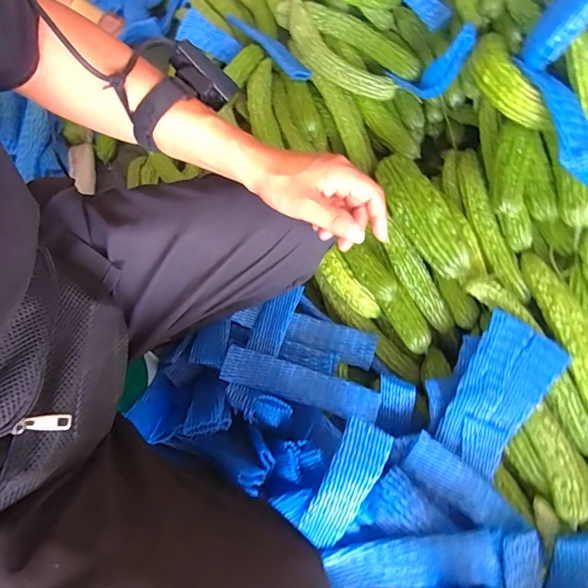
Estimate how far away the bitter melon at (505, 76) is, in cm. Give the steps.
Edges: (481, 37), (546, 130)
True size ≈ 15.9 cm
Apparent size = √((546 − 481)² + (130 − 37)²) = 113 px
Focal length ≈ 430 px
Depth = focal length × true size ÷ apparent size = 430 × 15.9 ÷ 113 = 60.5 cm
